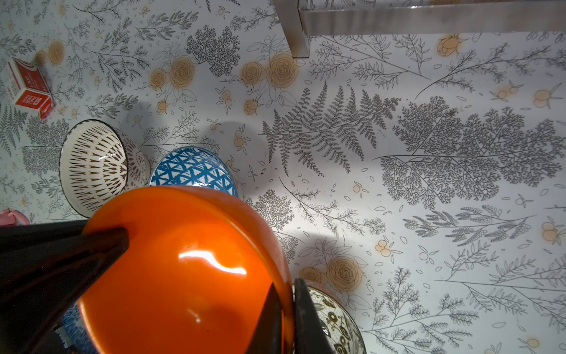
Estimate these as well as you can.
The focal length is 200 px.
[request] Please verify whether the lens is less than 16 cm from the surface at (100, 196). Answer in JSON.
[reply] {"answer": false}
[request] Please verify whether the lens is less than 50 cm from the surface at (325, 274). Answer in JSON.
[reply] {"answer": true}
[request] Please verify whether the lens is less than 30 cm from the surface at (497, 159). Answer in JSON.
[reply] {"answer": true}
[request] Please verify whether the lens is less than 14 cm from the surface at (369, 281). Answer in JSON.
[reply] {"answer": false}
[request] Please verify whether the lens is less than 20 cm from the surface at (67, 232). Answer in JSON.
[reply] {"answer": true}
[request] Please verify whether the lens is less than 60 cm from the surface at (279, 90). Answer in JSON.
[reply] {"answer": true}
